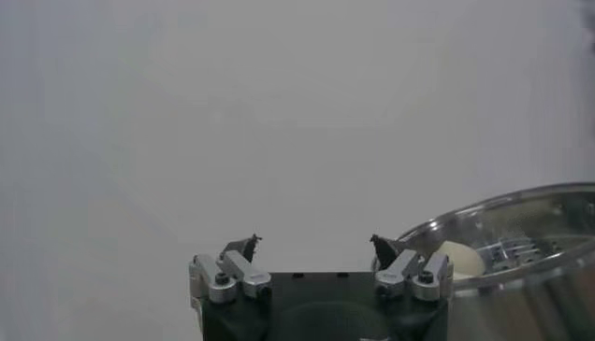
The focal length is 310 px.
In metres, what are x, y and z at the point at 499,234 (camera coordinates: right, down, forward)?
(0.319, 0.102, 0.480)

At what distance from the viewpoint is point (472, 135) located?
729 millimetres

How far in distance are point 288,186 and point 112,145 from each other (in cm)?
38.7

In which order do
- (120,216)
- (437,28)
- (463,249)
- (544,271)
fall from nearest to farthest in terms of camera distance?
(544,271)
(463,249)
(120,216)
(437,28)

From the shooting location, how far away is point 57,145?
64.5 cm

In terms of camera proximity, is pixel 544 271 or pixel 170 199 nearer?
pixel 544 271

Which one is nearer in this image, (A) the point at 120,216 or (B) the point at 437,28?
(A) the point at 120,216

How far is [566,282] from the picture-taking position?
0.253m

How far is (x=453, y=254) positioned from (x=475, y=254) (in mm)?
36

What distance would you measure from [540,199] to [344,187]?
353 mm

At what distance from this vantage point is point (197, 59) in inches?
26.72

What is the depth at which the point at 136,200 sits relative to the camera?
656 mm

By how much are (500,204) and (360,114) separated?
0.339 m

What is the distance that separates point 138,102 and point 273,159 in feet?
1.036

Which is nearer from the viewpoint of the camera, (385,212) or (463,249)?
(463,249)

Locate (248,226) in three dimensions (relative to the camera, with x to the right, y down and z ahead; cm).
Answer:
(-10.7, 12.2, 67.3)

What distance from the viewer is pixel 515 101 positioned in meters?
0.748

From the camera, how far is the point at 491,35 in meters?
0.756

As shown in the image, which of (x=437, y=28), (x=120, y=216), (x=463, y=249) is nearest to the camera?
(x=463, y=249)

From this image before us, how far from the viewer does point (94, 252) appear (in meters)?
0.645

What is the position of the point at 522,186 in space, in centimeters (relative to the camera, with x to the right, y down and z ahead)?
(54.1, 3.8, 73.0)

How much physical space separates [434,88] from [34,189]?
912mm

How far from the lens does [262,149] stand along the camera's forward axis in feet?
2.243
